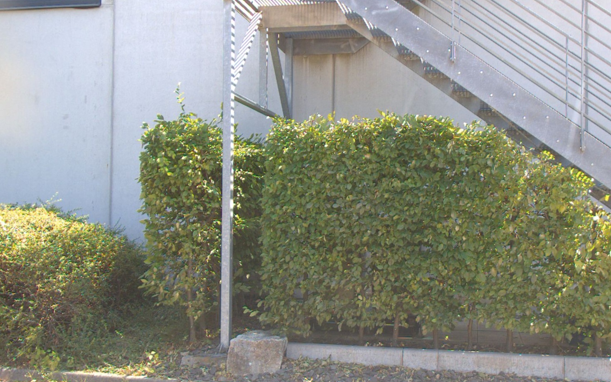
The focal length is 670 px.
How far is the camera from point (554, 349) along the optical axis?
553 centimetres

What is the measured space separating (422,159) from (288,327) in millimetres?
1773

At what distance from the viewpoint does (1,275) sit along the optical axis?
615cm

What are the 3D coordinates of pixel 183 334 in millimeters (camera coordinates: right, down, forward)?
(-1160, 1302, 6483)

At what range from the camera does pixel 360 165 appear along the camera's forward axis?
5529mm

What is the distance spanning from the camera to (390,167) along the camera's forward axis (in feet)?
17.9

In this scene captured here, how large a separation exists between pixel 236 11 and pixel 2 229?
2.81m

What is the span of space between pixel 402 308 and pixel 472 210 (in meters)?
0.99

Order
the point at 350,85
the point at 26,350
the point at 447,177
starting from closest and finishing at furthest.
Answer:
1. the point at 447,177
2. the point at 26,350
3. the point at 350,85

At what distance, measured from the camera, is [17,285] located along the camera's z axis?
6.11 m

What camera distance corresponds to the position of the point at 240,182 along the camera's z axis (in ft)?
21.7

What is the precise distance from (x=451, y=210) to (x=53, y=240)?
3696 mm

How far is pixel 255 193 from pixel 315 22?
1.74 m

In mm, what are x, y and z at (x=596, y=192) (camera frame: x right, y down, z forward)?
(2625, 15, 5934)

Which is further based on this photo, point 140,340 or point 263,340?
point 140,340

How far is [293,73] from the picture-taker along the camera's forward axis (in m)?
8.01

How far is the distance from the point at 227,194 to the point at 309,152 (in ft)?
2.82

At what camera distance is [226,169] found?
596 cm

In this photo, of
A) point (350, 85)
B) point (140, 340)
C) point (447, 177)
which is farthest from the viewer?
point (350, 85)

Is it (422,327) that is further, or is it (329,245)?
(422,327)

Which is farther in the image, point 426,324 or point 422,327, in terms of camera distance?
point 422,327

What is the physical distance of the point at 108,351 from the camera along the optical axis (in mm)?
6022

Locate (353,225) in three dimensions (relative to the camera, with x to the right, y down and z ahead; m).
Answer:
(0.40, 0.28, 5.61)
